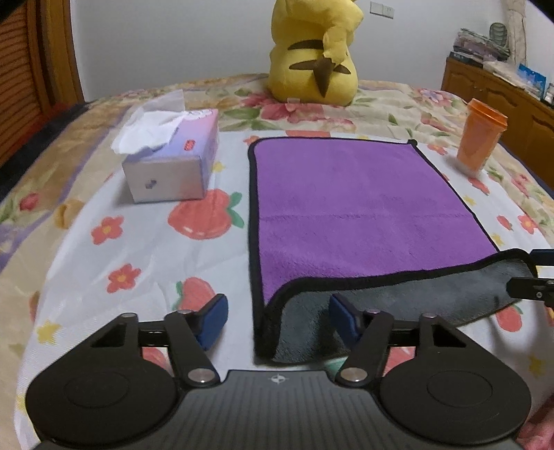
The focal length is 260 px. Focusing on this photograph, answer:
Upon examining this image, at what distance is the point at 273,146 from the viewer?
36.7 centimetres

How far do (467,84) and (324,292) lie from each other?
1937mm

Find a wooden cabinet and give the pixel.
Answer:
(502,93)

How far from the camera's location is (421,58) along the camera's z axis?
130.1 centimetres

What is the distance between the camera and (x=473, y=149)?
341 millimetres

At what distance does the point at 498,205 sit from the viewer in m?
0.32

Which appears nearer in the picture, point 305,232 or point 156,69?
point 305,232

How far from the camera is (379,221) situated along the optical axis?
0.26 metres

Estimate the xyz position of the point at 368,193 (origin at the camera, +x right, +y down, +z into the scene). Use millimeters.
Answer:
(107, -56, 297)

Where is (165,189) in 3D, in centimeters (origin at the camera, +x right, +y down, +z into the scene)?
(-12.8, -5.6, 26.4)

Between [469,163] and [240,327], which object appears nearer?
[240,327]

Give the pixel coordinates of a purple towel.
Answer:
(360, 204)

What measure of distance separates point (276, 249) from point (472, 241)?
0.24 metres

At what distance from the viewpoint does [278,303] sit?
0.525 ft

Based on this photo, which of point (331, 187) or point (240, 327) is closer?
point (240, 327)

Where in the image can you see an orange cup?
(480, 138)

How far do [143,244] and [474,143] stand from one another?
1.706 ft

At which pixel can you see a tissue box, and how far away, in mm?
[173, 156], 240 mm

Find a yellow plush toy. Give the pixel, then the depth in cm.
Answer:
[313, 55], 49.8 cm

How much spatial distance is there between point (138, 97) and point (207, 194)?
0.62m

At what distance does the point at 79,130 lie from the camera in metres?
0.44

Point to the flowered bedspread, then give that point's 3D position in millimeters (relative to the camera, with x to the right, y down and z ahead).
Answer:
(114,249), at (-168, 10, 222)

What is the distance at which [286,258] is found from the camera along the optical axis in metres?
0.22
